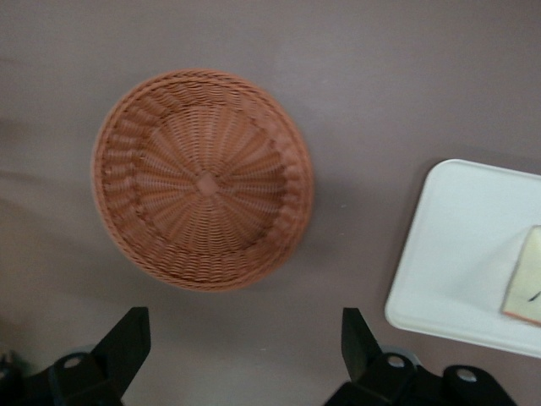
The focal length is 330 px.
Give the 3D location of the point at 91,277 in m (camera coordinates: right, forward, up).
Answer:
(-0.298, 0.536, -0.114)

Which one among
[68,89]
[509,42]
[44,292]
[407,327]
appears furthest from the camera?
[44,292]

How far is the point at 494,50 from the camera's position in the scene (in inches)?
16.22

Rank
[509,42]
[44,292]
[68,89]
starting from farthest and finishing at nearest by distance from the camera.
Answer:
[44,292]
[68,89]
[509,42]

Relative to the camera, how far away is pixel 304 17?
1.374ft

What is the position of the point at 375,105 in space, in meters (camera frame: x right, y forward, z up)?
(0.138, 0.438, 0.137)

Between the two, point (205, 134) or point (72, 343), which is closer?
point (205, 134)

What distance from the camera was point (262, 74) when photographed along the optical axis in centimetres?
43.9

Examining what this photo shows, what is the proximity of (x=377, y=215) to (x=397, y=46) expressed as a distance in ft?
0.738

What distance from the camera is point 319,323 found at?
525 millimetres

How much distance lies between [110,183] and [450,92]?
1.547 ft

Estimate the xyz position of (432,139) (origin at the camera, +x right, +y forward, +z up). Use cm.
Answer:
(21.7, 44.4, 9.2)

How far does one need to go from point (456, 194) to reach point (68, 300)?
2.083 feet

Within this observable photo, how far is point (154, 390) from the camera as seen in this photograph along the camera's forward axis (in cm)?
58.3

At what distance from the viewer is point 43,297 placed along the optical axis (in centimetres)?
55.3

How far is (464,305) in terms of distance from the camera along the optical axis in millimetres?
497

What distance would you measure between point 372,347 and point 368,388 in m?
0.029

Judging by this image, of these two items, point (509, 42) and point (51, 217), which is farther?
point (51, 217)

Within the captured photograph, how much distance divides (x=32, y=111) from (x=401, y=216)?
22.02 inches

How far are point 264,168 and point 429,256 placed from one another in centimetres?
27.6

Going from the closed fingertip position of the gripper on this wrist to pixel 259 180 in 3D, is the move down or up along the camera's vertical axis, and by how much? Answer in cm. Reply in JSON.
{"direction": "up", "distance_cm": 9.0}

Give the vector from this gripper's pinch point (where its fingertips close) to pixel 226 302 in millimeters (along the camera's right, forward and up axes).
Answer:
(-63, 365, -101)

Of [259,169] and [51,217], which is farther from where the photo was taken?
[51,217]

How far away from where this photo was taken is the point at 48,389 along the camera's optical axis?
0.095m

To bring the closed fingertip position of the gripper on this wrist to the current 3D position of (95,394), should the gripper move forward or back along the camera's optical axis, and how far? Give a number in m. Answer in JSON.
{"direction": "back", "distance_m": 0.080}

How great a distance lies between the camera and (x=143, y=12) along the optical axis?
0.432 metres

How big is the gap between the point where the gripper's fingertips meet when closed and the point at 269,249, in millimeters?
295
